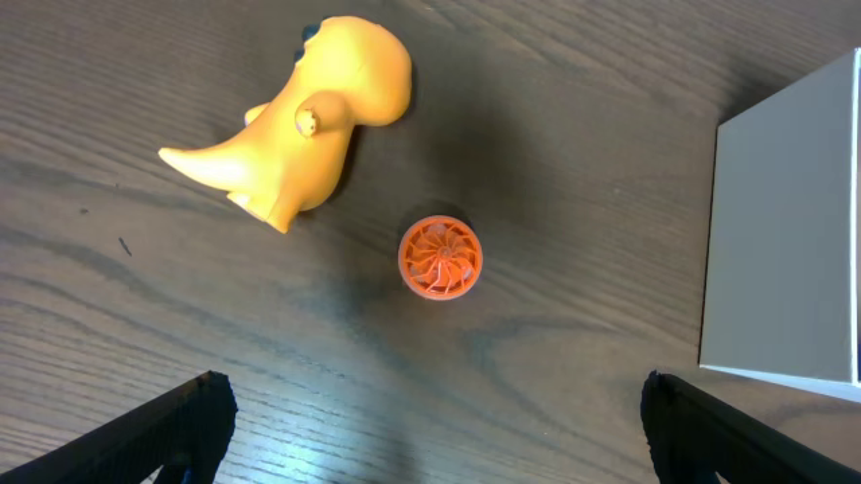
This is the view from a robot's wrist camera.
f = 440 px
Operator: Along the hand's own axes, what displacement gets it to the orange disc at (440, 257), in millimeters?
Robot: Right 4 millimeters / down 50 millimeters / forward 159 millimeters.
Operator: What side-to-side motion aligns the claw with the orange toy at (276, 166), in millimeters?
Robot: Left 82 millimeters.
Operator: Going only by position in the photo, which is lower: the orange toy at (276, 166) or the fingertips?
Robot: The fingertips.
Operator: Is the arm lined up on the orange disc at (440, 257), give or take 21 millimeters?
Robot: No.
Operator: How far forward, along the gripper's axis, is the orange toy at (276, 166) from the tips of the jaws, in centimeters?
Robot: 15.0 centimeters.
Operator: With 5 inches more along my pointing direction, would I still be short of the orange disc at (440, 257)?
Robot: Yes.
